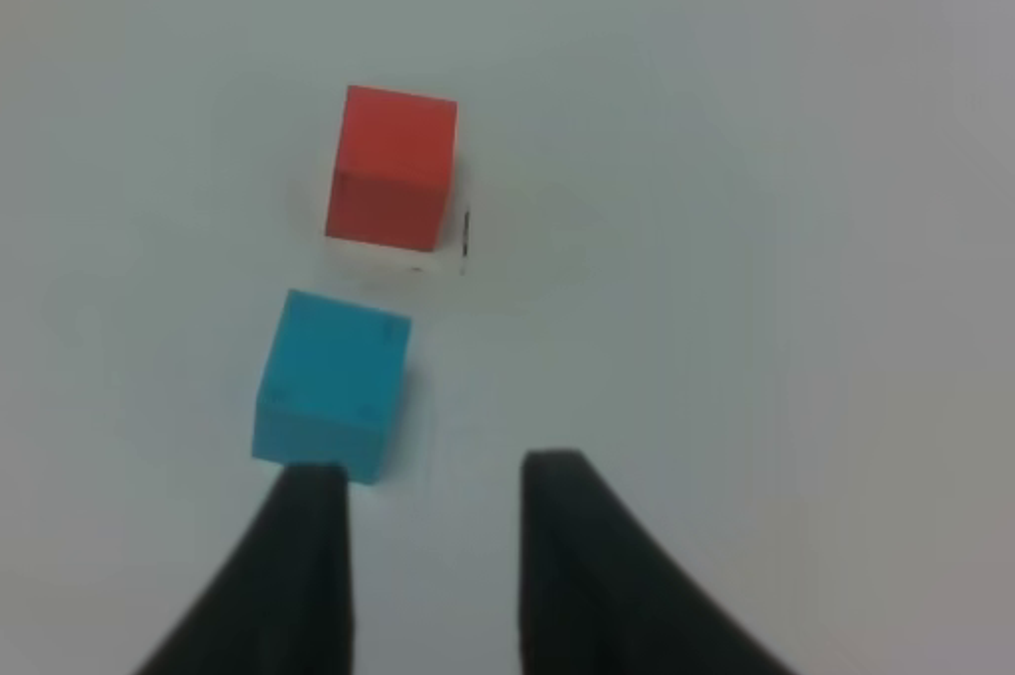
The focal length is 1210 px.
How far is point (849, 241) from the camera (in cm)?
46.6
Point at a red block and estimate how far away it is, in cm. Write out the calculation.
Pixel: (394, 161)
Edge pixels: (382, 243), (406, 93)
Size in the image = √((406 − 382)² + (243 − 93)²) = 152 px
True size ≈ 5.3 cm
Distance = focal length × true size / size in the image = 1210 × 5.3 / 152 = 42.2 cm
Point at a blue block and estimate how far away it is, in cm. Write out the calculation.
Pixel: (328, 402)
Edge pixels: (264, 371), (397, 403)
Size in the image = √((397 − 264)² + (403 − 371)²) = 137 px
True size ≈ 4.1 cm
Distance = focal length × true size / size in the image = 1210 × 4.1 / 137 = 36.2 cm
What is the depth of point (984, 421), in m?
0.422
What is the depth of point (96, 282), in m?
0.406
